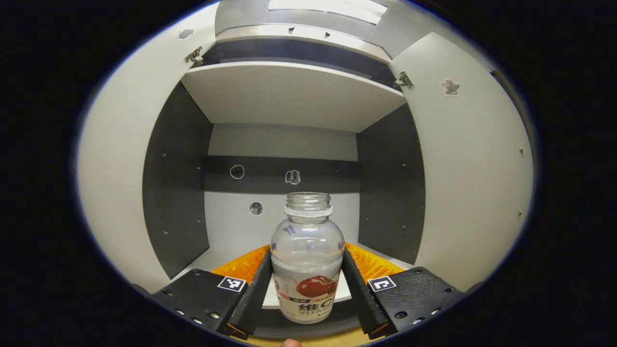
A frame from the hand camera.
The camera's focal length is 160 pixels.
Farther one, the point at x=219, y=169 or the point at x=436, y=207?
a: the point at x=219, y=169
b: the point at x=436, y=207
-> a
Compute the depth of the tall white cabinet at x=284, y=144 in camera coordinates.
a: 0.231m
b: 0.430m
-> b
Calculate the distance from the tall white cabinet at x=284, y=144 to the point at x=284, y=102.
a: 0.082m
b: 0.263m
c: 0.147m
-> c
Out of the white cabinet shelf at x=231, y=251 and the point at x=420, y=198, which one is the farther away?
a: the white cabinet shelf at x=231, y=251
b: the point at x=420, y=198
-> a
